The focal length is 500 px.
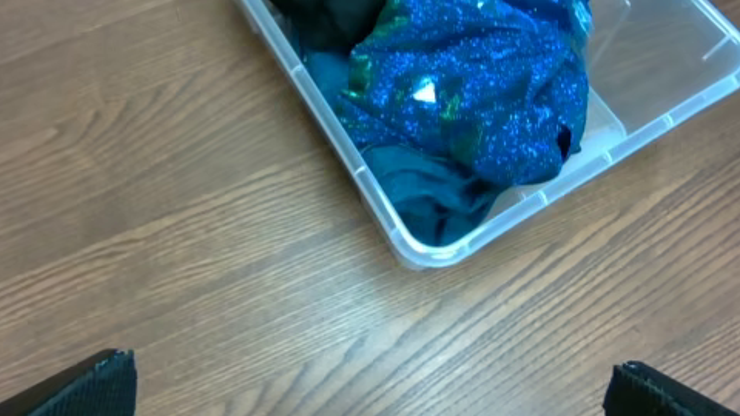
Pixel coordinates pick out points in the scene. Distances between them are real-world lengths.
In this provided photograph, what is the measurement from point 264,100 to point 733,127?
436 millimetres

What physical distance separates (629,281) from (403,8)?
11.31 inches

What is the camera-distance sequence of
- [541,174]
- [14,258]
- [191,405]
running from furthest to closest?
[14,258] > [191,405] > [541,174]

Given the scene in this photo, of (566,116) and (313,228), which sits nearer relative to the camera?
(566,116)

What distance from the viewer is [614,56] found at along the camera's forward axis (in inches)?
16.43

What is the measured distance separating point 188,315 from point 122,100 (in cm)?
20.9

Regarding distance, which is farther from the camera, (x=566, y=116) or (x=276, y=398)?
(x=276, y=398)

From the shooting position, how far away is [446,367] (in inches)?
15.37

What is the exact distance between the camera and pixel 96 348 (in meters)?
0.391

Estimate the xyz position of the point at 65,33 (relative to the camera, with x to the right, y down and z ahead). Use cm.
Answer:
(-29.3, -16.9, 47.9)

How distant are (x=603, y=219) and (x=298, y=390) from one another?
0.291 metres

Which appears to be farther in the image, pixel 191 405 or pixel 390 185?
pixel 191 405

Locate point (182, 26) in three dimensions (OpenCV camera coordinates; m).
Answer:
(-0.181, -0.176, 0.483)

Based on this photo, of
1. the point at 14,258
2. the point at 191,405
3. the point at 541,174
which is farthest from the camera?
the point at 14,258

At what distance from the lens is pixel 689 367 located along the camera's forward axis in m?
0.393

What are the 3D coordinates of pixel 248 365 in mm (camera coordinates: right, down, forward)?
(-93, 122, 389)

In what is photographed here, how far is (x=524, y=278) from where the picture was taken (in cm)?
41.3

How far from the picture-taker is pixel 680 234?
42.6cm

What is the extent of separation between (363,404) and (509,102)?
245 mm

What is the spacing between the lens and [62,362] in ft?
1.270

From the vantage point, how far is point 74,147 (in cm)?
44.2

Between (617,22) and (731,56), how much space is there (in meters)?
0.095

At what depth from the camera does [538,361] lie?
0.393m
